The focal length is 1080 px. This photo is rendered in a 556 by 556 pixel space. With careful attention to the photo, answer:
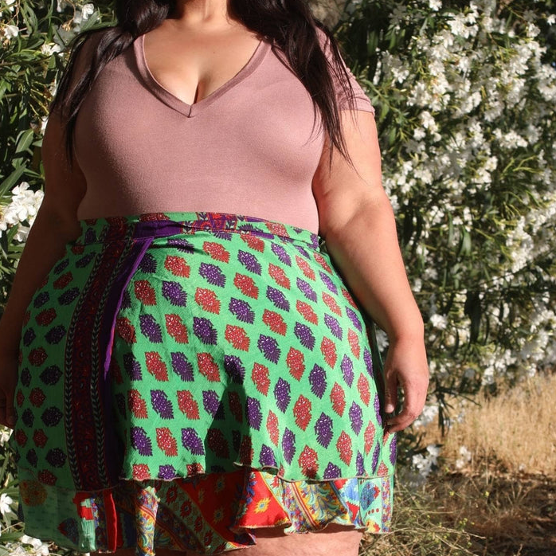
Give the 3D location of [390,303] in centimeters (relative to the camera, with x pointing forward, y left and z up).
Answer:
(183, -19, -4)

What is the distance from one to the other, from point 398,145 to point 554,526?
1963 millimetres

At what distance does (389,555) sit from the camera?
13.5ft

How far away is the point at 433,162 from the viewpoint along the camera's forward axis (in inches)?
187

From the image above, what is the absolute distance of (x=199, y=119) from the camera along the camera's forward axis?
1.75m

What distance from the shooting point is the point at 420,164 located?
4.68m

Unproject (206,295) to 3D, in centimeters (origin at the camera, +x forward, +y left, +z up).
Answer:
(167, 11, -3)

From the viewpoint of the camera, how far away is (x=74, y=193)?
197 centimetres

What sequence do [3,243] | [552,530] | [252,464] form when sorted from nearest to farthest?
[252,464]
[3,243]
[552,530]

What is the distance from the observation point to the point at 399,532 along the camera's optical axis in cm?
425

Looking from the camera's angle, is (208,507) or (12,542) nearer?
(208,507)

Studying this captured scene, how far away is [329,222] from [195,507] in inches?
21.8

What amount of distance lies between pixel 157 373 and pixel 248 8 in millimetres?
713

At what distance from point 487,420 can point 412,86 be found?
9.10 feet

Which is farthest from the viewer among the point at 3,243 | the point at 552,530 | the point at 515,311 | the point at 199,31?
the point at 515,311

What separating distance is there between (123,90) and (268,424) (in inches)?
24.5

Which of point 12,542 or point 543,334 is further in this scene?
point 543,334

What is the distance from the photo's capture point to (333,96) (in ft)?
6.06

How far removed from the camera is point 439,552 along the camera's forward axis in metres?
4.21

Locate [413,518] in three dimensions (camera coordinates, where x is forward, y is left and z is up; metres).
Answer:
(4.29, -0.54, -0.95)

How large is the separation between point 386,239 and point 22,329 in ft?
2.11

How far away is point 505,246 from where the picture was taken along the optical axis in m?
5.34
